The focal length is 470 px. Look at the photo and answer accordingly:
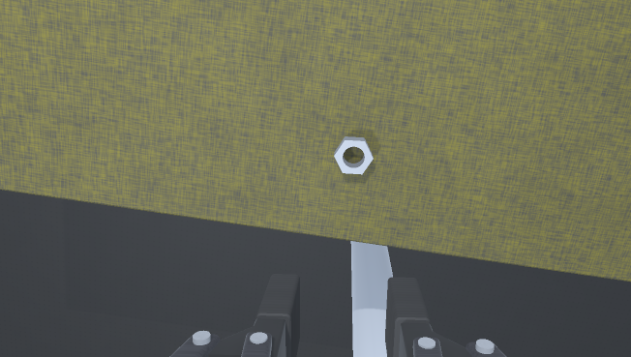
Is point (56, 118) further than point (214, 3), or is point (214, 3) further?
point (56, 118)

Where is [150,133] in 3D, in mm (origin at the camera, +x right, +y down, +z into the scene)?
(-159, -44, 462)

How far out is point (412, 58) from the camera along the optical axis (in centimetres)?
42.6

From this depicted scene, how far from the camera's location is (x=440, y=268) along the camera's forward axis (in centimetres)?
146.1

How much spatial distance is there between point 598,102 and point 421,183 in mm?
179

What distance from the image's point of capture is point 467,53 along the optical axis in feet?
1.382

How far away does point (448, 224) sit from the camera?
46.9 centimetres

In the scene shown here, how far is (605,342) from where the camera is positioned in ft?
4.919

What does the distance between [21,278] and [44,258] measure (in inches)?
4.38

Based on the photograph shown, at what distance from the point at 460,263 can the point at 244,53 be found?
1.205m

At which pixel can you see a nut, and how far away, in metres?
(357, 165), 0.445 metres

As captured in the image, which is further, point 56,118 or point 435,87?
point 56,118

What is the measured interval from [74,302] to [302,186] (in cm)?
141.7

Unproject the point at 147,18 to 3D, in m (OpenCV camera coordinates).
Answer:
(-0.151, -0.144, 0.432)

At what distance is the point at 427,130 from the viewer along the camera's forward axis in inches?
17.46

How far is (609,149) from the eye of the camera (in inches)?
17.20

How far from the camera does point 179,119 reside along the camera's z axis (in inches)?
17.98
